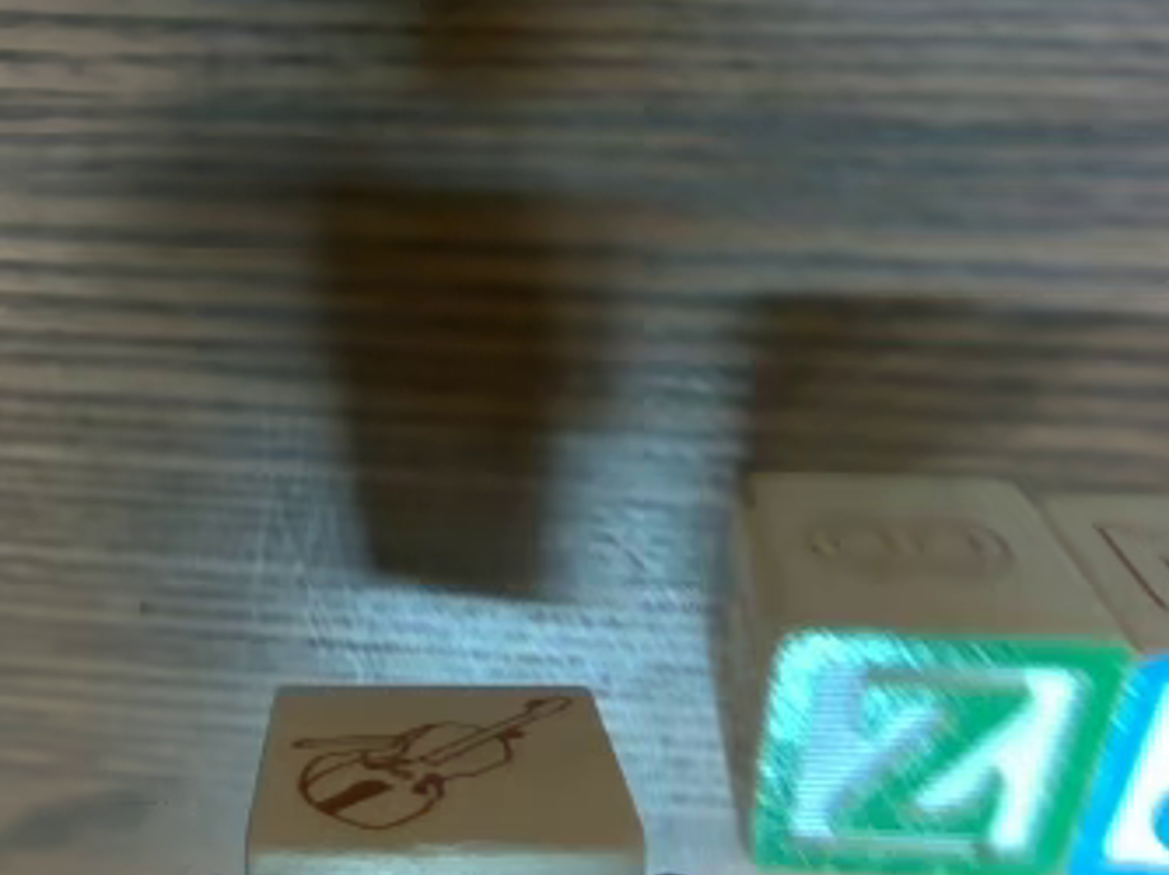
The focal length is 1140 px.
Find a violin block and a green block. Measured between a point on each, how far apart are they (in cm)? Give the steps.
Violin block: pixel (446, 841), depth ≈ 8.5 cm
Green block: pixel (929, 733), depth ≈ 10.3 cm
Gap in the image plane ≈ 4.4 cm
Depth gap = 10.3 - 8.5 = 1.8 cm
Total distance = sqrt(gap in the image plane^2 + depth gap^2) = sqrt(4.4^2 + 1.8^2) = 4.8 cm
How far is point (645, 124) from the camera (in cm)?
10.8
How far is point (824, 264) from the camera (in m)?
0.112
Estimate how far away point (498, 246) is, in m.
0.115
